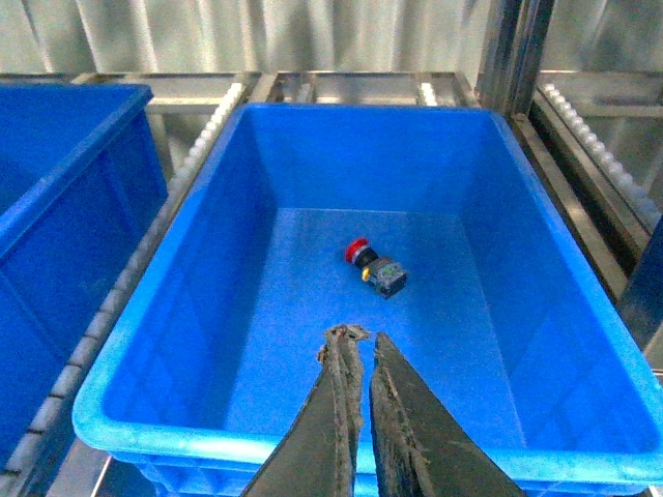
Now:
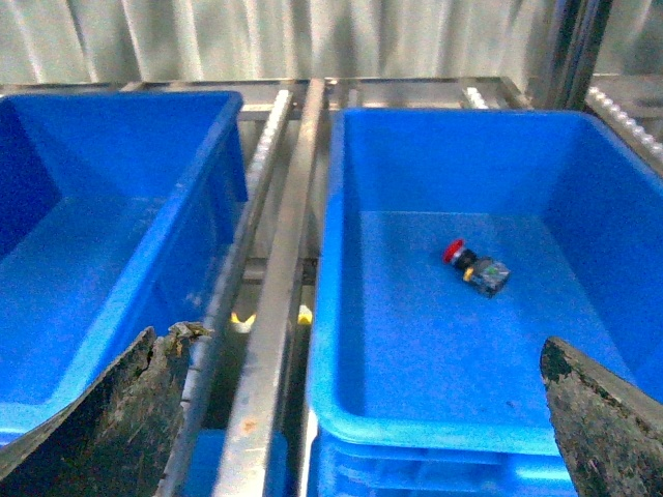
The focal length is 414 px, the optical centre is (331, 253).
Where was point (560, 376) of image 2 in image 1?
on the gripper
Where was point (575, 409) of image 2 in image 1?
on the gripper
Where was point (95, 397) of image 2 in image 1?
on the gripper
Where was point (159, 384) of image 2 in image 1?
on the gripper
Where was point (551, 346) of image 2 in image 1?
on the gripper
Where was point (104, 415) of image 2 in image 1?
on the gripper
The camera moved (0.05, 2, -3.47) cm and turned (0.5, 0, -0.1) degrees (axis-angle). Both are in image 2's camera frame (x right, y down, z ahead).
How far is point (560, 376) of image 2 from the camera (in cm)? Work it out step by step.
Same point in image 1: it moves with the camera, so can't triangulate
Depth ≈ 8.9 cm
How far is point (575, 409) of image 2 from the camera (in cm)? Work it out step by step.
Same point in image 1: it moves with the camera, so can't triangulate
Depth ≈ 8.4 cm
